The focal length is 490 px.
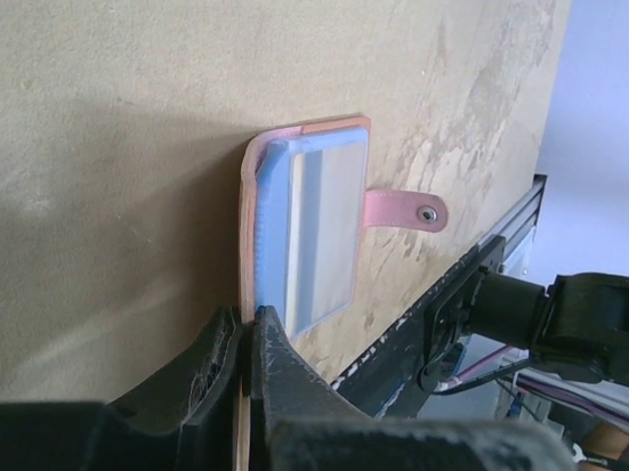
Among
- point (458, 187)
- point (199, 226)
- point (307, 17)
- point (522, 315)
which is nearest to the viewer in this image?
point (199, 226)

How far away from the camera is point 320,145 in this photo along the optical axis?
187 mm

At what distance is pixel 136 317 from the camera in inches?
6.22

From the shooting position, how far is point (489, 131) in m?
0.444

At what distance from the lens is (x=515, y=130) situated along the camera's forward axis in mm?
522

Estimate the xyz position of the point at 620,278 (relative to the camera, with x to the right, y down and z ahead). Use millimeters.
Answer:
(249, 35, 419)

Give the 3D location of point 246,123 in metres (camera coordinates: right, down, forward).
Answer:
(-0.026, -0.041, 0.179)

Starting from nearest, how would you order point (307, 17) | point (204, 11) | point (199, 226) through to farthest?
point (204, 11) < point (199, 226) < point (307, 17)

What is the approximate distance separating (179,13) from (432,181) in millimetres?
248

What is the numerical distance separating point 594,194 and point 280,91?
0.610 meters

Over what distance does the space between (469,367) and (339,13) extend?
16.37 inches

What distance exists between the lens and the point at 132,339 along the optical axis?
6.26 inches

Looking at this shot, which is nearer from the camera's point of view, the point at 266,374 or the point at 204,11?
the point at 266,374

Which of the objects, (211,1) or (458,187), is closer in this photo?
(211,1)

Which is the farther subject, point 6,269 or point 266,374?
point 6,269

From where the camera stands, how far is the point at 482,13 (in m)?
0.355

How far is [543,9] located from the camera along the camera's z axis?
19.42 inches

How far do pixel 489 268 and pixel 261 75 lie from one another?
37.6cm

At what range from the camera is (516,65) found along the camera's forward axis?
0.462 meters

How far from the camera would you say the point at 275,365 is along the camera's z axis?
0.094 metres

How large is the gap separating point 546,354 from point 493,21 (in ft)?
0.883

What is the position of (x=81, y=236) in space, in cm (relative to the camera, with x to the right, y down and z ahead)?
(-6.6, 0.0, 13.3)

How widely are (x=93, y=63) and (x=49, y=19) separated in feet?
0.048
